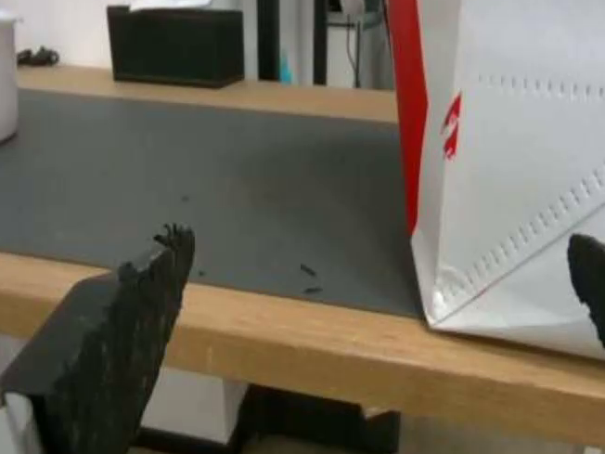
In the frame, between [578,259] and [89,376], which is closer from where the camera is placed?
[89,376]

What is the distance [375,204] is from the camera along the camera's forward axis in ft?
1.315

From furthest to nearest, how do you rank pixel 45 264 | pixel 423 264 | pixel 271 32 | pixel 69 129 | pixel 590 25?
pixel 271 32 → pixel 69 129 → pixel 45 264 → pixel 423 264 → pixel 590 25

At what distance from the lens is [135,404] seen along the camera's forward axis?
9.8cm

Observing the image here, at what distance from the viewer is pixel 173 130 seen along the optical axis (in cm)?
58.9

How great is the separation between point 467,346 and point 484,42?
0.400 ft

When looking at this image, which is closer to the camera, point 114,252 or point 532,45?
point 532,45

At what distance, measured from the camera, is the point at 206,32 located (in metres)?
0.789

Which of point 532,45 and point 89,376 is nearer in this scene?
point 89,376

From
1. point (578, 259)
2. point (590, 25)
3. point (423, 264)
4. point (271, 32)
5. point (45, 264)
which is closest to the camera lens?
point (578, 259)

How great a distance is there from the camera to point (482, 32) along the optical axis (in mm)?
208

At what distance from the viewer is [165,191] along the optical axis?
42.3cm

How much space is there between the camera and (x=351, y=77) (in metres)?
2.032

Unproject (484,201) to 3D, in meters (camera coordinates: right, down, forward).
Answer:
(0.093, -0.010, 0.222)

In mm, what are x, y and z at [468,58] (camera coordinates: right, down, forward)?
(80, -61, 212)

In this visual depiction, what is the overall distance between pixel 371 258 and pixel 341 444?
1005mm

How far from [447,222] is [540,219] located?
0.149 ft

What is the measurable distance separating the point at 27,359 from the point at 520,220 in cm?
20.7

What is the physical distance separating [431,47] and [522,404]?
0.486 ft

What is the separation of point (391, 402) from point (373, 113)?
47.7 cm

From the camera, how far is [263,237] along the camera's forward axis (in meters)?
0.352

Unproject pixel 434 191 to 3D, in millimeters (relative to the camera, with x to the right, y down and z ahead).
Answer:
(71, -14, 236)

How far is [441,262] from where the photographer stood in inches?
9.33
